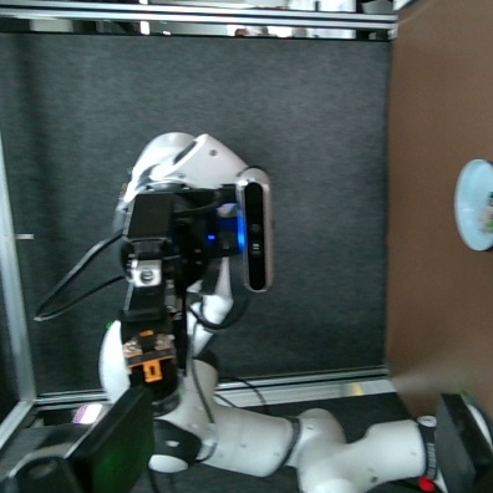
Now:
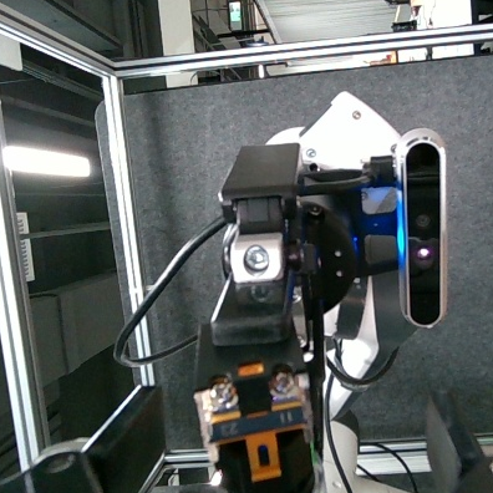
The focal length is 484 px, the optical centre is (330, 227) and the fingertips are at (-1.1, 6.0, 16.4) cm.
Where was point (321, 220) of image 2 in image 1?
[187, 232]
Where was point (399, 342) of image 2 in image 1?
[247, 299]
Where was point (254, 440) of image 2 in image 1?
[148, 364]
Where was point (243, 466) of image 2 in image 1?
[142, 375]
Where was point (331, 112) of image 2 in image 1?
[196, 150]
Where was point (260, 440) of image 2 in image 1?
[151, 363]
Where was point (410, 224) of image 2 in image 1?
[247, 228]
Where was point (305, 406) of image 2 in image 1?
[172, 348]
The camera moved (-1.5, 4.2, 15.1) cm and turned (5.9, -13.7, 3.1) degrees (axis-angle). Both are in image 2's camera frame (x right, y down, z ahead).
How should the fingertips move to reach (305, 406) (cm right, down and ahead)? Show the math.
Same point in image 1: (172, 348)
Lens distortion: small
With the camera's turn undone = (172, 348) rotated by (-5.9, 13.7, -3.1) degrees = (298, 401)
Disparity in x = 298 - 305 = -7 px, too small to triangulate
Depth ≈ 15.3 cm
Right of the camera = (x - centre x) × depth / focal length = (305 - 330) × 15.3 / 484 = -0.8 cm
Down from the camera = (y - centre y) × depth / focal length = (406 - 227) × 15.3 / 484 = 5.7 cm
Offset = (right, down, depth) - fingertips = (-0.8, 5.7, 15.3) - (-1.1, 6.0, 16.4) = (0.3, -0.3, -1.1) cm
Between the fingers? yes
